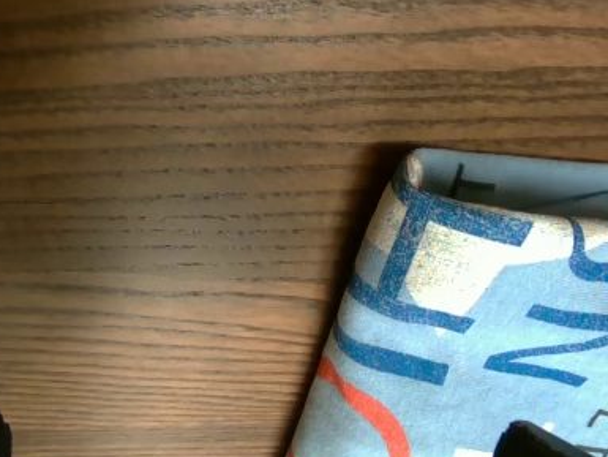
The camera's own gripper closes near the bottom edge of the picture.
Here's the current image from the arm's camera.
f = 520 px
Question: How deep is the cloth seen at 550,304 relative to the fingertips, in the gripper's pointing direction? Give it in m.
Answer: It's 0.050 meters.

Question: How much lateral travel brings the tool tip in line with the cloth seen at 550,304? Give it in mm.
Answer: 82 millimeters to the right, approximately.

